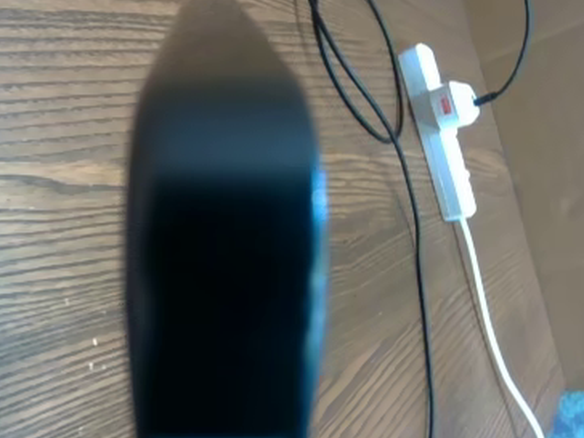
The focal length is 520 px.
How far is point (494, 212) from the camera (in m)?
0.763
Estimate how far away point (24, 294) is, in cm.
21.6
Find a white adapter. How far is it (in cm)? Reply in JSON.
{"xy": [446, 111], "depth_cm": 57.2}
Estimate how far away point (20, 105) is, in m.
0.232
